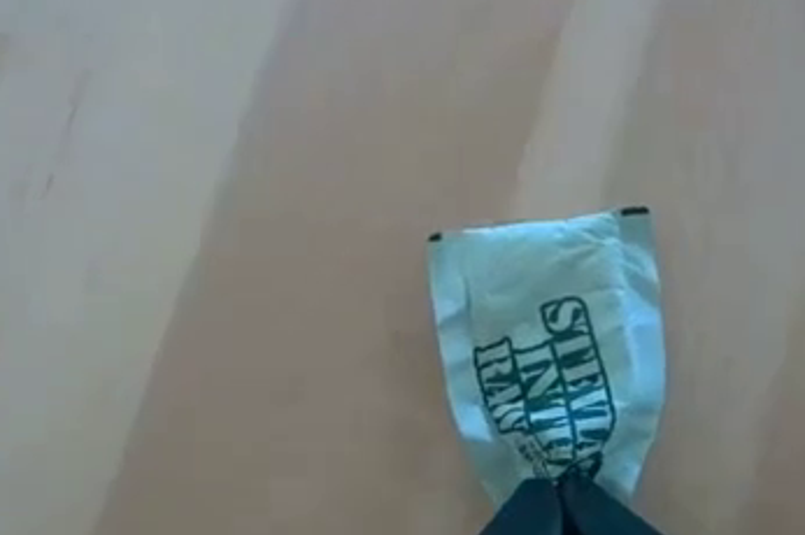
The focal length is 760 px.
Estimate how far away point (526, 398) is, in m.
0.101
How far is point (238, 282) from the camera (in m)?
0.114
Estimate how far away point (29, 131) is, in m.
0.121
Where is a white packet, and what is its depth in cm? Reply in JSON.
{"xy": [545, 303], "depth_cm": 10.2}
